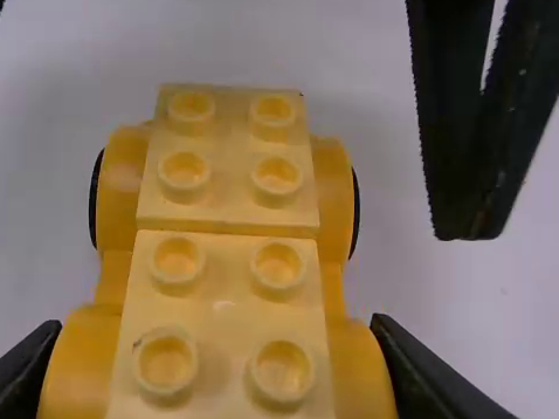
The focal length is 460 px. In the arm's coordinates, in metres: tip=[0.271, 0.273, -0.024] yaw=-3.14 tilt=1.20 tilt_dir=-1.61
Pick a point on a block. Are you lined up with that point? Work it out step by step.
Block: pixel (229, 167)
Going straight down, the gripper lands at: (217, 344)
Error right in the image ~ 0.000 m
Error up in the image ~ 0.021 m
Image right, in the arm's axes = (cos(yaw), sin(yaw)) = (cos(-3.14), sin(-3.14)) = (-1.000, -0.002)
Image up, in the arm's axes = (-sin(yaw), cos(yaw)) = (0.002, -1.000)
Move = error right * image right + error up * image up = 0.000 * (-1.000, -0.002) + 0.021 * (0.002, -1.000) = (0.000, -0.021) m
Goal = tip + move = (0.271, 0.273) + (0.000, -0.021) = (0.271, 0.252) m
Distance to move = sqrt(0.000**2 + (-0.021)**2) = 0.021 m
Lined up (within 0.02 m)? 0.021 >= 0.02, so no
